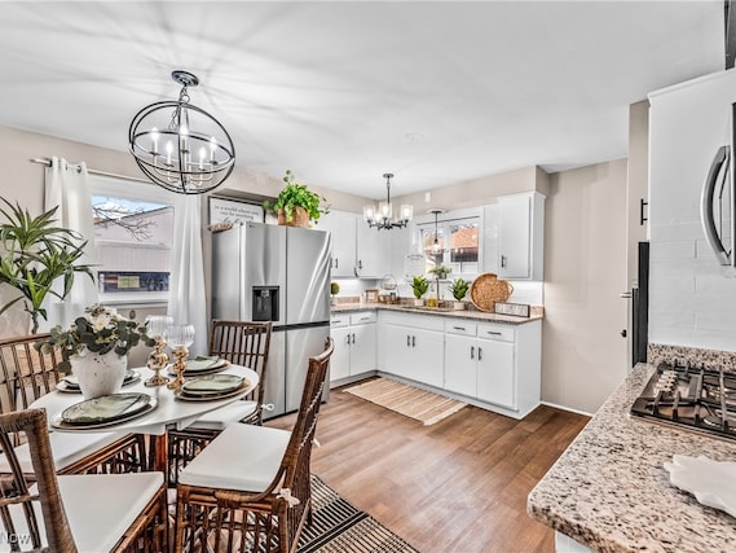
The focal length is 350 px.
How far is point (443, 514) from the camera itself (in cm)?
197

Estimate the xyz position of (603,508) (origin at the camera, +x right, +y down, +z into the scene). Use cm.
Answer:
(43, 42, 65)

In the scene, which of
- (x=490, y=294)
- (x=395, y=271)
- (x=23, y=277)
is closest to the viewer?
(x=23, y=277)

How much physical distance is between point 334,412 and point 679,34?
3463 mm

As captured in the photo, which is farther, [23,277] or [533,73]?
[23,277]

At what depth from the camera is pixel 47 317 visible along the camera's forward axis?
2.70m

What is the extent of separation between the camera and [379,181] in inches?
163

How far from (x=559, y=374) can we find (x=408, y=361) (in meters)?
1.59

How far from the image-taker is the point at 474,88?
207cm

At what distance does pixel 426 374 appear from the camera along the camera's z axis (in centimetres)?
399

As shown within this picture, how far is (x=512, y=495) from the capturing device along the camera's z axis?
2142mm

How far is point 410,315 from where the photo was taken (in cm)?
421

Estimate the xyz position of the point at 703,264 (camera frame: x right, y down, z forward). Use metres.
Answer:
(1.58, -0.05, 1.65)

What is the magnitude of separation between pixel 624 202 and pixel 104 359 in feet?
13.0

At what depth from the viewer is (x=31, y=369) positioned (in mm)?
1811

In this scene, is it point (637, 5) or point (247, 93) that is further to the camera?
point (247, 93)

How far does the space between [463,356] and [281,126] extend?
274 cm

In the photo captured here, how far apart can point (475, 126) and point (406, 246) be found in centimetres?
243

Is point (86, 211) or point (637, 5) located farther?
point (86, 211)

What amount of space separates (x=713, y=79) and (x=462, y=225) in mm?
2755

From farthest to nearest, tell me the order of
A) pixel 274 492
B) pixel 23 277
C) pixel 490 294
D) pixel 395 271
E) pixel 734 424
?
pixel 395 271 → pixel 490 294 → pixel 23 277 → pixel 274 492 → pixel 734 424

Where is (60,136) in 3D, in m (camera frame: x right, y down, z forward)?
(-2.43, -1.11, 2.83)

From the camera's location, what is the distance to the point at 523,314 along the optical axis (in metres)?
3.72
